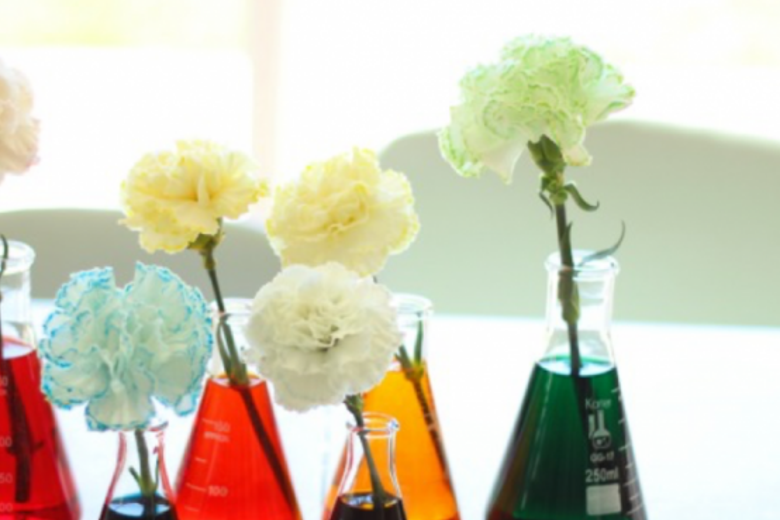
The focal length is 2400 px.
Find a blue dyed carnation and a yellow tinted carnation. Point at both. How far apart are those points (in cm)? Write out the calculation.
Blue dyed carnation: at (126, 347), depth ≈ 106.8 cm
Yellow tinted carnation: at (344, 214), depth ≈ 108.8 cm
Offset across the image ≈ 11.4 cm
Depth offset = 108.8 − 106.8 = 2.0 cm
Total distance = √(offset across the image² + depth offset²) = √(11.4² + 2.0²) = 11.6 cm
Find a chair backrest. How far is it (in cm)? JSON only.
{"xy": [669, 217], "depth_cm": 189.9}
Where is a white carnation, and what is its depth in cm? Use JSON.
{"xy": [321, 334], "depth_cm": 104.3}
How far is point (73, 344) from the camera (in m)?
1.071
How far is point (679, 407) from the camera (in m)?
1.495
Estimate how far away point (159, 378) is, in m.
1.076
